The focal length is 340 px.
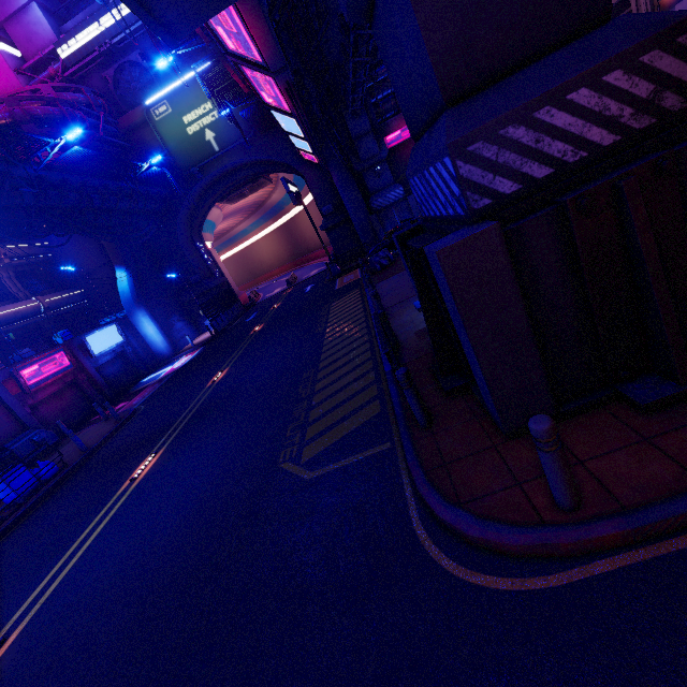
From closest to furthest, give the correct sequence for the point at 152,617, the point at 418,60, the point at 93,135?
the point at 418,60 → the point at 152,617 → the point at 93,135

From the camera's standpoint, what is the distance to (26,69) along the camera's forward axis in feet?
93.8

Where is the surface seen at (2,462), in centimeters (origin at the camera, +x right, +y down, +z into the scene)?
(-1573, 547, 1585)

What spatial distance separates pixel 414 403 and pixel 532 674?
3208mm

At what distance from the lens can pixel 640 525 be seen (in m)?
3.04

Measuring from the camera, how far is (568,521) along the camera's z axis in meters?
3.35

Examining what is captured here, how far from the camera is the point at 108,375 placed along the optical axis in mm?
25344

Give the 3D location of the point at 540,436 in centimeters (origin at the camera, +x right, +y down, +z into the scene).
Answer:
(179, 85, 313)

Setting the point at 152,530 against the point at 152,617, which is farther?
the point at 152,530

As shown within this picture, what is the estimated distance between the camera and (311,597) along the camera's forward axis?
4.09 meters

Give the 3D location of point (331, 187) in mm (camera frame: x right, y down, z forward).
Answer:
(-1090, -13790, 30328)

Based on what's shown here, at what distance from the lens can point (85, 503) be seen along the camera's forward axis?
9.83 metres

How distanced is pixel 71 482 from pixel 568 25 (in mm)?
16976

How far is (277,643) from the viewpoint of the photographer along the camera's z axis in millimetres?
3789

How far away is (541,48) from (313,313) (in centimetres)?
1544

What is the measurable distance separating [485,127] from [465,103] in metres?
0.47

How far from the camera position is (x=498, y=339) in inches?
163

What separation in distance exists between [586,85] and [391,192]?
2656 cm

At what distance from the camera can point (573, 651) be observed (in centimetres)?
268

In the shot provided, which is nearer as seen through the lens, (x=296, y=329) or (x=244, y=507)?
(x=244, y=507)

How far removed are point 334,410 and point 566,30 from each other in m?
7.05

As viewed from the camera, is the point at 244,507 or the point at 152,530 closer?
the point at 244,507

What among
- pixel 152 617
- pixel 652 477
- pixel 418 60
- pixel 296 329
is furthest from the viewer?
pixel 296 329
